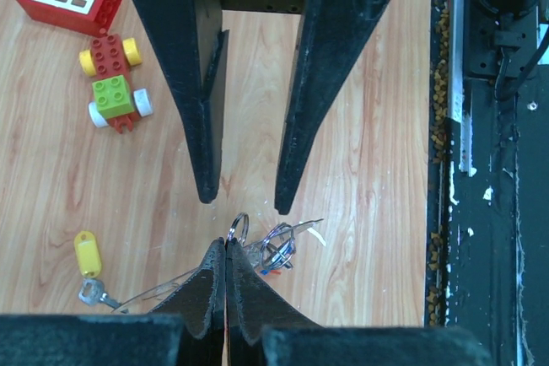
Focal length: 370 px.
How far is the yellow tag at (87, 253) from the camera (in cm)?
37.8
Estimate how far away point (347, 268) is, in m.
0.354
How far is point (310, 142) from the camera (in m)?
0.118
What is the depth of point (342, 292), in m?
0.350
